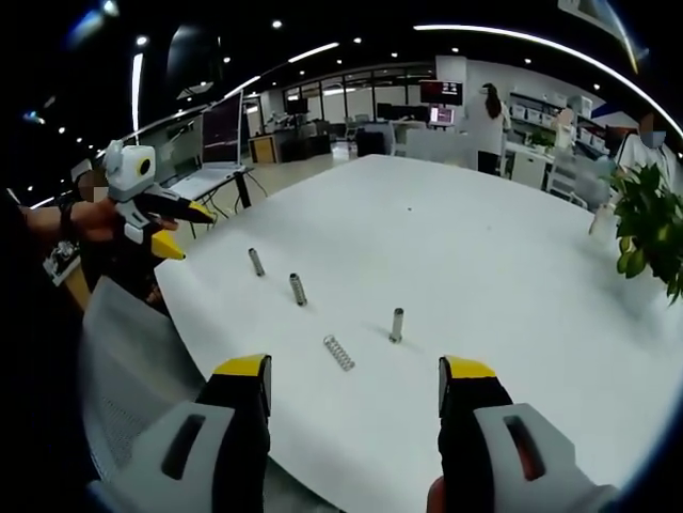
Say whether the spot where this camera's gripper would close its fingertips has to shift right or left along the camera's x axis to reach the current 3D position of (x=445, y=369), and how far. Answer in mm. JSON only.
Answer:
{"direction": "right", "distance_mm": 40}

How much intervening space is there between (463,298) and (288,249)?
1.179ft

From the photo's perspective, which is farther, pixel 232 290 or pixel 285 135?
pixel 285 135

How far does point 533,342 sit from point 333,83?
659.2 cm

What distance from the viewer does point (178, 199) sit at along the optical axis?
0.26 m

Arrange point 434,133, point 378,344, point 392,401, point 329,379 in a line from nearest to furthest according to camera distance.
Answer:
point 392,401 < point 329,379 < point 378,344 < point 434,133

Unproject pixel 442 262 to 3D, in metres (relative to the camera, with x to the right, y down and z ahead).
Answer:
(0.173, 0.002, 0.401)

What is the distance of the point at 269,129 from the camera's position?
4.72 m

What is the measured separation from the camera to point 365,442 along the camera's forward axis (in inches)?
7.10

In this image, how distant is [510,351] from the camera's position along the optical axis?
0.24 metres

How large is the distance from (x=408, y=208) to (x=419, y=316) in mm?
360

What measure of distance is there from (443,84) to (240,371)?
3664 millimetres

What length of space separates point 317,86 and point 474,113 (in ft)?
16.16

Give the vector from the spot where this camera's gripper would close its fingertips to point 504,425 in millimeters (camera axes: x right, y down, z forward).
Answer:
(41, -13, -84)

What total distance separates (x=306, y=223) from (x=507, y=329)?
0.50 m

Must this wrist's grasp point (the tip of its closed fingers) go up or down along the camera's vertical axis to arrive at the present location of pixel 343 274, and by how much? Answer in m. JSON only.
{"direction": "up", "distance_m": 0.039}

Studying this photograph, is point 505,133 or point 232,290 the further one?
point 505,133

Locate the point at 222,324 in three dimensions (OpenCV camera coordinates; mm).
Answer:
(-211, 104, 321)

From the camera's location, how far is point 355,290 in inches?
14.37

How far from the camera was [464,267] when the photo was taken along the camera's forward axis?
1.258 ft

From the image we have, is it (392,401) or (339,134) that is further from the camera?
(339,134)

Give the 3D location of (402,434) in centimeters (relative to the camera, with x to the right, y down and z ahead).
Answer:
(5.6, 18.4, 18.4)

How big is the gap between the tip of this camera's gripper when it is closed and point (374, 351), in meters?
0.16

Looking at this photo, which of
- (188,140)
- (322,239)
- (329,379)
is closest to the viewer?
(329,379)

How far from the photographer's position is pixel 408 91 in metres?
4.39

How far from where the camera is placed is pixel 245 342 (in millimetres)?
294

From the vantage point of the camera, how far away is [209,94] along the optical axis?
4.00 m
